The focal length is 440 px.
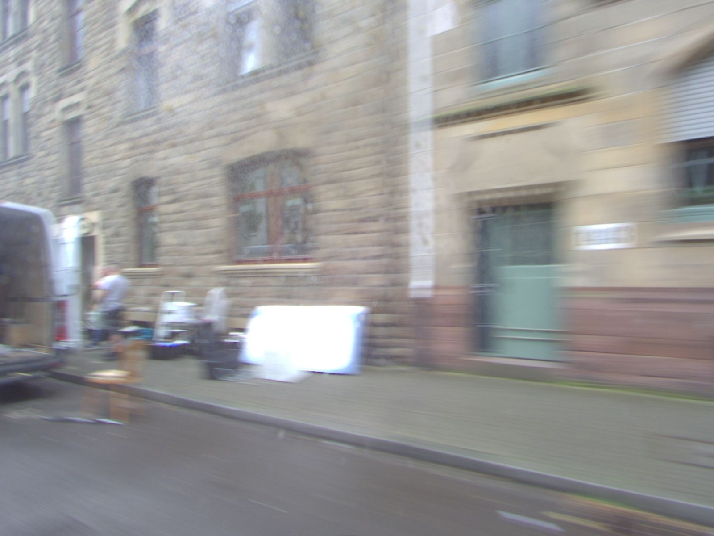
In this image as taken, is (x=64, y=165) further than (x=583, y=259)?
Yes

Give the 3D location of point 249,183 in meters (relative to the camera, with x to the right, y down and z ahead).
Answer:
(-2.54, -1.91, 10.32)

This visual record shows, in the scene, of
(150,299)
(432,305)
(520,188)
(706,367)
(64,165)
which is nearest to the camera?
(706,367)

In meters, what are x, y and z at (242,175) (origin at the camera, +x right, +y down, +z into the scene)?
(-2.37, -1.83, 9.06)

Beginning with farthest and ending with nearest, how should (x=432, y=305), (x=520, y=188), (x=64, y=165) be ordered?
(x=64, y=165) → (x=432, y=305) → (x=520, y=188)

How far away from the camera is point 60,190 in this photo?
11728 mm

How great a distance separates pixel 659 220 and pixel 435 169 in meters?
2.86

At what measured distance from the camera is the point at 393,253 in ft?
22.4

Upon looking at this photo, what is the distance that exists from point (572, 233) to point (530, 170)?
3.19 ft

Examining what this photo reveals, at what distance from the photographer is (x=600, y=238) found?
547 cm

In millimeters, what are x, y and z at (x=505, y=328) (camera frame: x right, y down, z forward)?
(2125, 828, 6313)

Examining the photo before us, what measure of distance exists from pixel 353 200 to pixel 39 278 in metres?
4.88

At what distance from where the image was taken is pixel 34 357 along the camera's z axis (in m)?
5.76

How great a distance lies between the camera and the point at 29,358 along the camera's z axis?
18.7 ft

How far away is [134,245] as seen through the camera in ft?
33.6

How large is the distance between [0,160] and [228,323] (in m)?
11.9

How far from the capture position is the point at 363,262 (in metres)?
6.93

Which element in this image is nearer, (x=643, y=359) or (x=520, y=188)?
(x=643, y=359)

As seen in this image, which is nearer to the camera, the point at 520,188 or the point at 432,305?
the point at 520,188

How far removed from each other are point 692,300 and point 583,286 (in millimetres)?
1089

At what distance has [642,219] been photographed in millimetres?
5265

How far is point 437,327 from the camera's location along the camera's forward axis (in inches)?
253

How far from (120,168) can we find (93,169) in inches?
48.2
